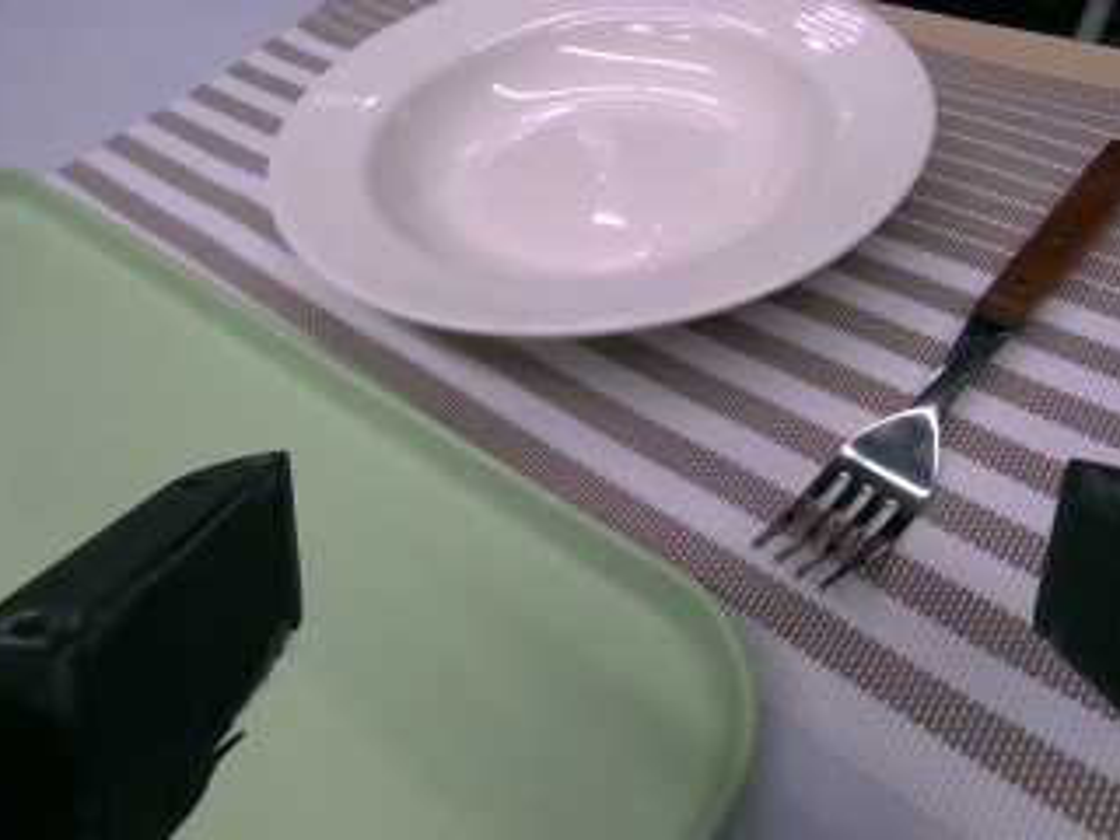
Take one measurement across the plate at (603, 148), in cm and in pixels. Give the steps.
True span ≈ 19.5 cm
Edges: (271, 168), (918, 168)
Span in pixels = 918 − 271 = 647 px
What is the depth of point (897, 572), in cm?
17.4
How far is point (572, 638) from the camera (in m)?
0.169
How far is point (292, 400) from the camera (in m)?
0.224
